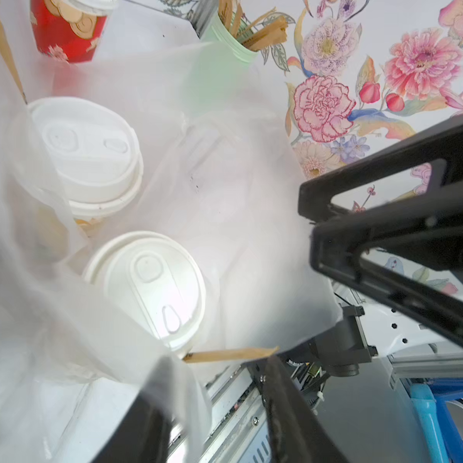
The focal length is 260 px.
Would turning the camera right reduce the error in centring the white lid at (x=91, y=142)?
No

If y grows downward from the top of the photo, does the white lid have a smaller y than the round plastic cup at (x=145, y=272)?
Yes

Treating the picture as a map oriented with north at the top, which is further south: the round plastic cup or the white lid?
The round plastic cup

